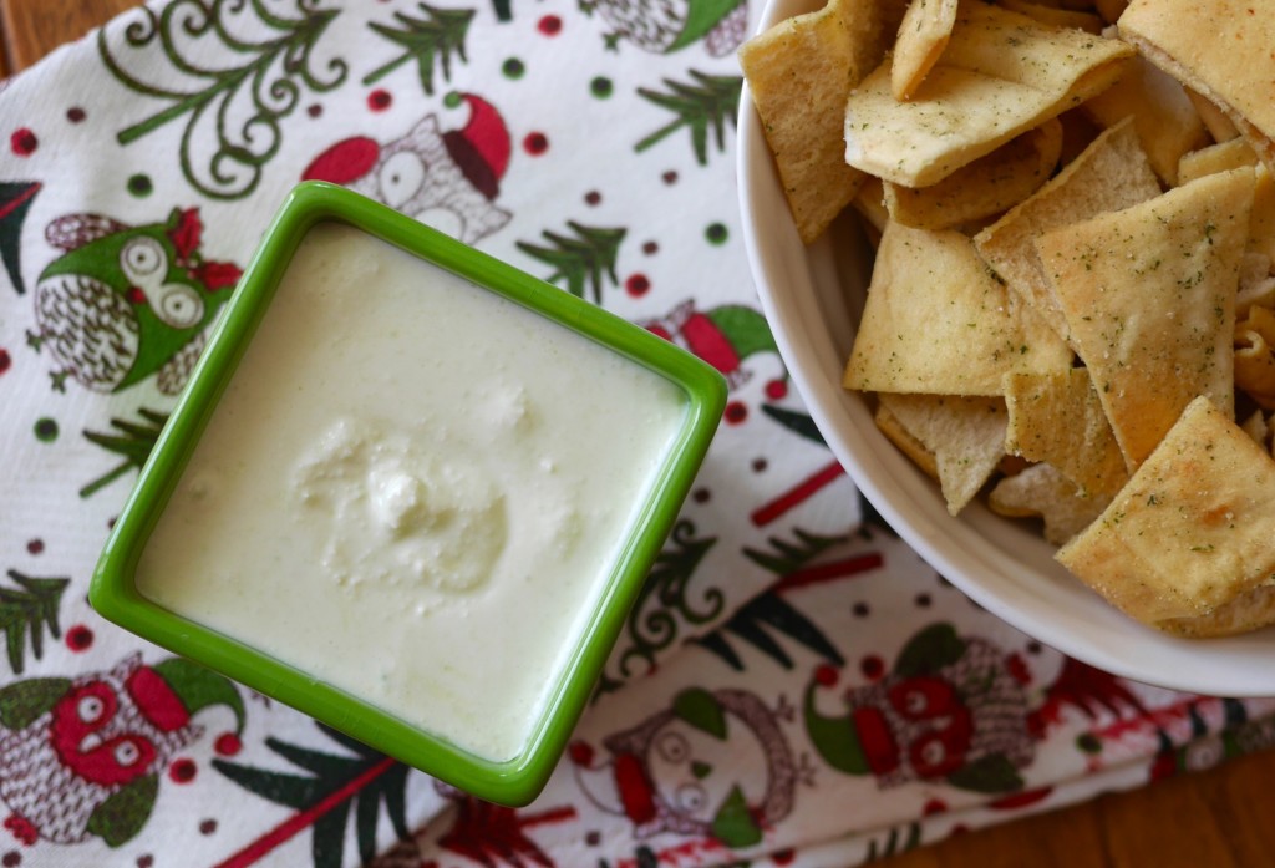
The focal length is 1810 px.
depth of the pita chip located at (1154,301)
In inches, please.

The camera sees the pita chip located at (1154,301) at a depth of 13.6 in.

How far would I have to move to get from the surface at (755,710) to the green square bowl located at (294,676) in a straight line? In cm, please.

The real-world distance between the surface at (755,710) and the green square bowl located at (294,676) is approximately 11.6 cm.

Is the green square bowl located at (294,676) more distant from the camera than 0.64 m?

nope

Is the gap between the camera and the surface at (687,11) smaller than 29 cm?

nope

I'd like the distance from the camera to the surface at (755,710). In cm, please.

The surface at (755,710) is at a depth of 42.3 cm.

